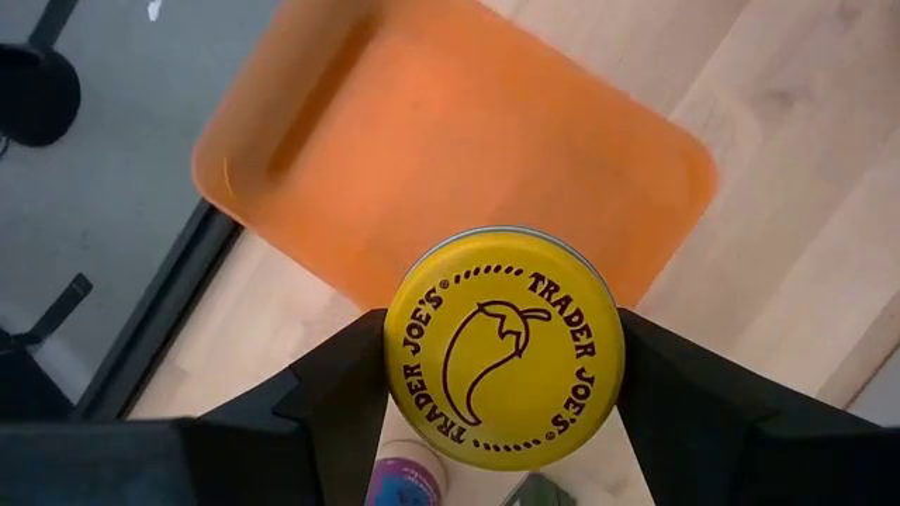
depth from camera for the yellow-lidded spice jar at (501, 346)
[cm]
About 8.5 cm from the camera.
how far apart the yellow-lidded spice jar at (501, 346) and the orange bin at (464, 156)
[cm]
Just about 17.1 cm.
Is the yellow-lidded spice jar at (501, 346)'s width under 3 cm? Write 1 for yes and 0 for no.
0
